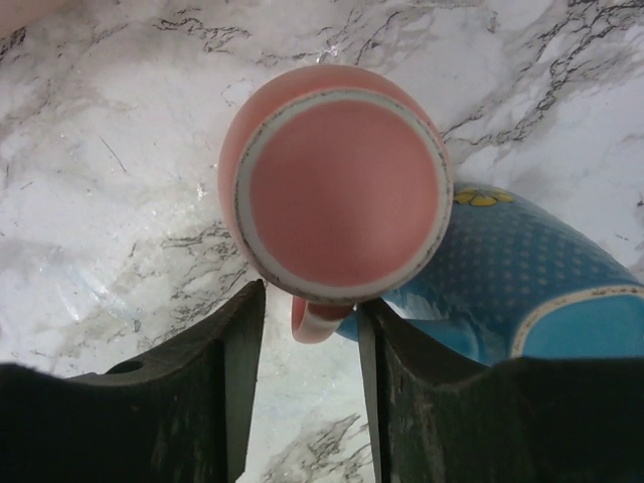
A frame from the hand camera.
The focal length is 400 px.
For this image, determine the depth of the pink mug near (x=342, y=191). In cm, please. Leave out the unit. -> 10.2
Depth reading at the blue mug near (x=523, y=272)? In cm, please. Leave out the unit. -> 12.6
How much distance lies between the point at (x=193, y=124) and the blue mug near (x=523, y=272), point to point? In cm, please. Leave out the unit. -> 15.7
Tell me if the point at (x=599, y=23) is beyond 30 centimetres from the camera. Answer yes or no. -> No
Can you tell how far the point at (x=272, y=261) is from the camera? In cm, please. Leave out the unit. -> 10.5
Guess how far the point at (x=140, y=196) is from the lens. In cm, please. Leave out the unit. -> 19.7
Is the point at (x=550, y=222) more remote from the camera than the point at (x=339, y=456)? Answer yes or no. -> No
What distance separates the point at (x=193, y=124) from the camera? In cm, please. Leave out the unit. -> 19.0
